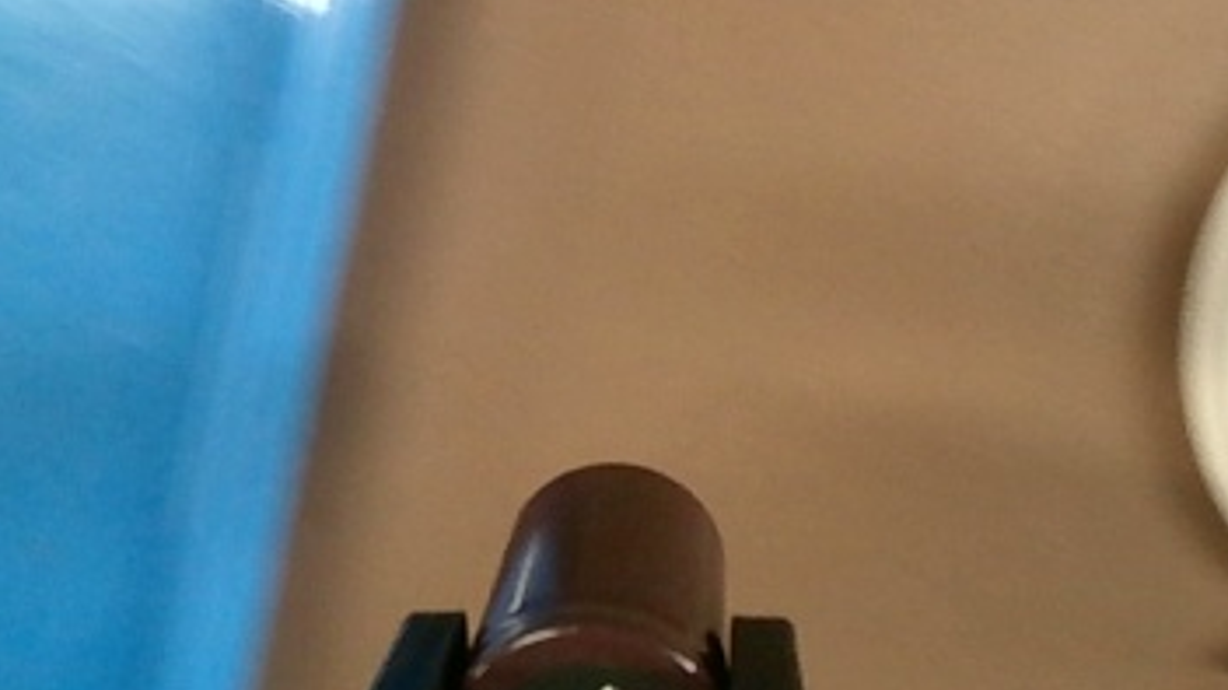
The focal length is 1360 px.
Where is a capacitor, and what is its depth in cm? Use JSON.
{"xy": [593, 646], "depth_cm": 14.1}
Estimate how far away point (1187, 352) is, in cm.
32.1
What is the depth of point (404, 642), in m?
0.15
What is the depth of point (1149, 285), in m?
0.32
